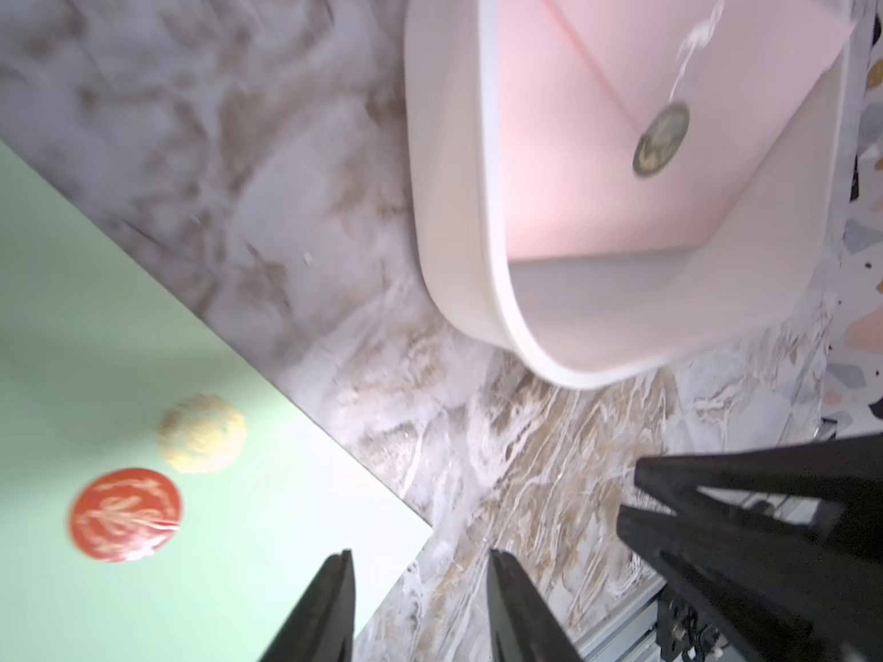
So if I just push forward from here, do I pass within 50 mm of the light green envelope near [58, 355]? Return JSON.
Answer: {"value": false}
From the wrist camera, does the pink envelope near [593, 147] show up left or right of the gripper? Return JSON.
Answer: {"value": "right"}
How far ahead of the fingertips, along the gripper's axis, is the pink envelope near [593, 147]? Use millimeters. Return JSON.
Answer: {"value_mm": 117}
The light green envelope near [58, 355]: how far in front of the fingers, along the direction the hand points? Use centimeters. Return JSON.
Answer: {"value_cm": 3.4}
